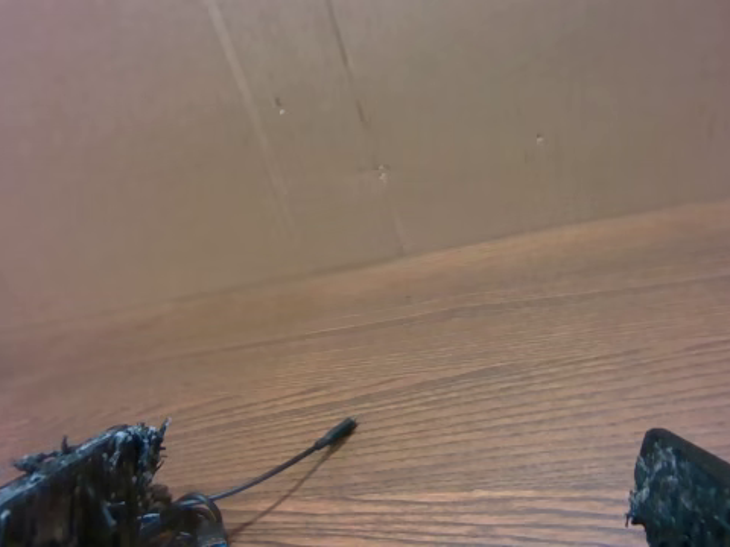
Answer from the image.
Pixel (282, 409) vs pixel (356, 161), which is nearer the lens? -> pixel (282, 409)
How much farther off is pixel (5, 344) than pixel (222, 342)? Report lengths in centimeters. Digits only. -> 26.8
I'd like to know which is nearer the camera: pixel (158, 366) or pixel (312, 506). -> pixel (312, 506)
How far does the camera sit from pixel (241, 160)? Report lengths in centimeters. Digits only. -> 66.0
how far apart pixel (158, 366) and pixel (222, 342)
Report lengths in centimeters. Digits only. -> 7.8
